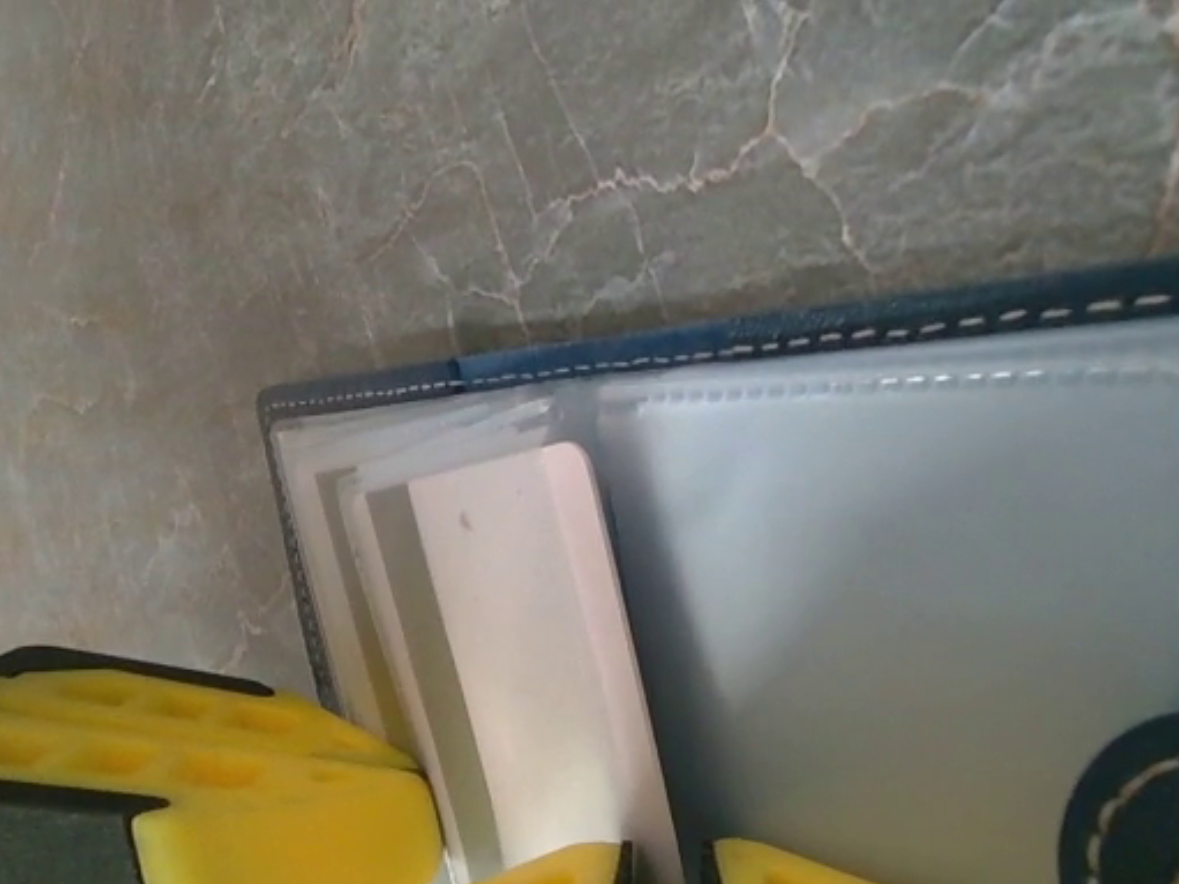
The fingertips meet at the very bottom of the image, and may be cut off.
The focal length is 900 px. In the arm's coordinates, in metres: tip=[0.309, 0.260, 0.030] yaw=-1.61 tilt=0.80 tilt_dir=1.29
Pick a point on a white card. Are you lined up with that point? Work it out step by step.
White card: at (531, 665)
Where the gripper would land if lowered straight down: (670, 881)
Gap right in the picture ≈ -0.023 m
Gap up in the picture ≈ 0.017 m
Picture right, in the arm's axes = (cos(yaw), sin(yaw)) = (cos(-1.61), sin(-1.61)) = (-0.039, -0.999)
Picture up, in the arm's axes = (-sin(yaw), cos(yaw)) = (0.999, -0.039)
Move = gap right × picture right + gap up × picture up = -0.023 × (-0.039, -0.999) + 0.017 × (0.999, -0.039) = (0.018, 0.022) m
New position = tip + move = (0.309, 0.260) + (0.018, 0.022) = (0.327, 0.282) m
Distance to move = √(0.018² + 0.022²) = 0.028 m
Lined up (within 0.02 m)? 0.028 ≥ 0.02, so no
